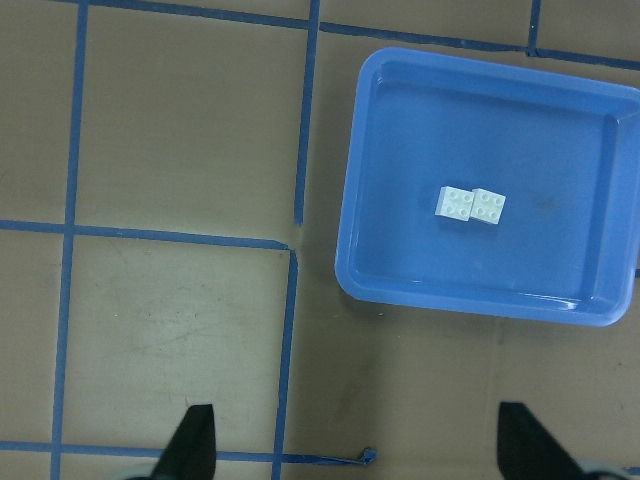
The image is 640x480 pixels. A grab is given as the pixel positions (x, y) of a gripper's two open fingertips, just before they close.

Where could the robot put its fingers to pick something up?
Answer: [[463, 228], [471, 179]]

